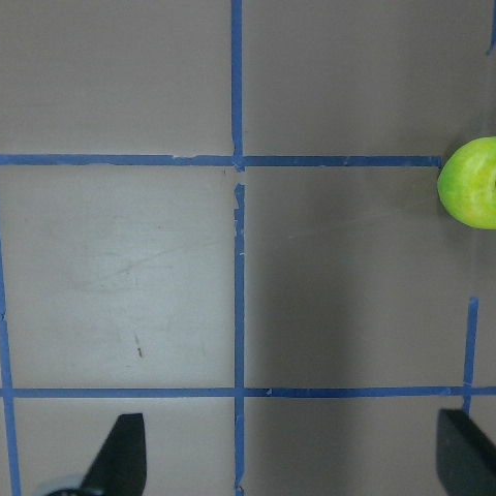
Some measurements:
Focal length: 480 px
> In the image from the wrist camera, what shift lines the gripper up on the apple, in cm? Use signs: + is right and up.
[18.7, 8.7]
